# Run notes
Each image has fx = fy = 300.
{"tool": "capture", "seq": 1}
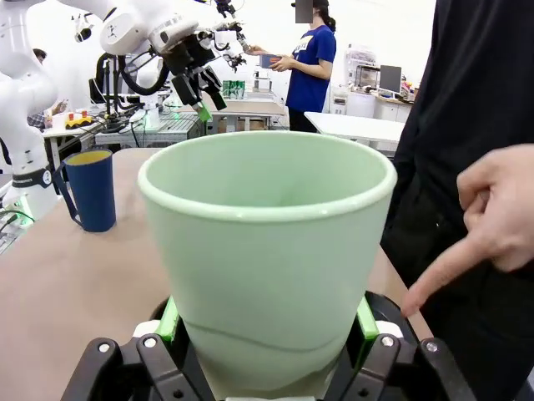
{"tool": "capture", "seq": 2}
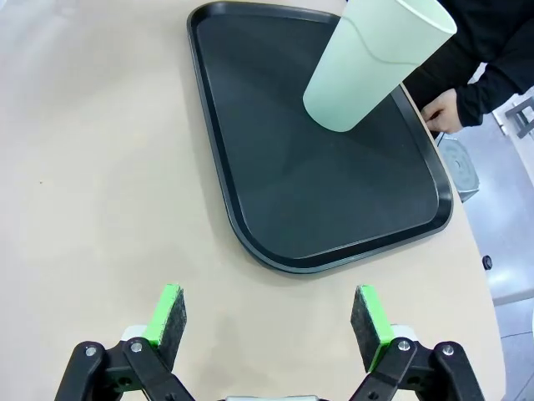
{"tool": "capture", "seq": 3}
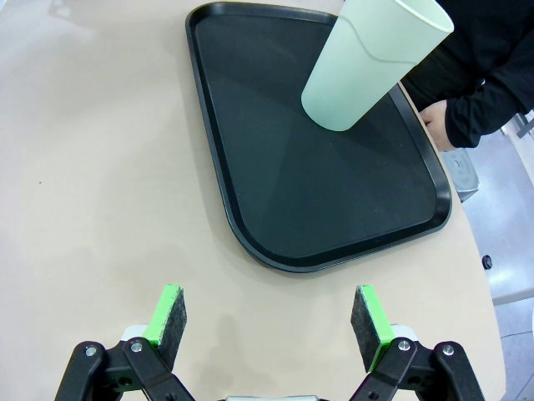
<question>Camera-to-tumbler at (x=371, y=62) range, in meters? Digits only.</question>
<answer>0.214</answer>
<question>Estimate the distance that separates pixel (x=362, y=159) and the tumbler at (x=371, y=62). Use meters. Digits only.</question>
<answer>0.112</answer>
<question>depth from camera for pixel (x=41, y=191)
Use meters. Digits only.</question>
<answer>0.206</answer>
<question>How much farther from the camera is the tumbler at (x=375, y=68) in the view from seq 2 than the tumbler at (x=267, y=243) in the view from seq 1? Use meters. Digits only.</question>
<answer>0.155</answer>
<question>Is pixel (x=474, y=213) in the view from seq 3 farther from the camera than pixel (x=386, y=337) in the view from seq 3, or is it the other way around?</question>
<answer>pixel (x=474, y=213) in the view from seq 3</answer>
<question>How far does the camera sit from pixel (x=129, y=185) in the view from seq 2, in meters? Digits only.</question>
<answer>0.231</answer>
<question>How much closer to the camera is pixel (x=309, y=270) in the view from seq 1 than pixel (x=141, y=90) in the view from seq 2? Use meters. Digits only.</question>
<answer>0.199</answer>
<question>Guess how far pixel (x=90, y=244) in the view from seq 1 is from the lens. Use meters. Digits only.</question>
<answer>0.400</answer>
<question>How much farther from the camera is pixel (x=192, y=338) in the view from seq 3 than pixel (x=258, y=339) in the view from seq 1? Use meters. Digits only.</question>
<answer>0.123</answer>
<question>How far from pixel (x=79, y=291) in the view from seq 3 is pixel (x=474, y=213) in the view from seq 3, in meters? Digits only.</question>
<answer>1.936</answer>
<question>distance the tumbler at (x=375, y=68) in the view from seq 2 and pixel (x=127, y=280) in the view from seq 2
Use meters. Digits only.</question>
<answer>0.256</answer>
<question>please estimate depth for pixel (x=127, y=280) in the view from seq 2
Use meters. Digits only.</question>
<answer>0.204</answer>
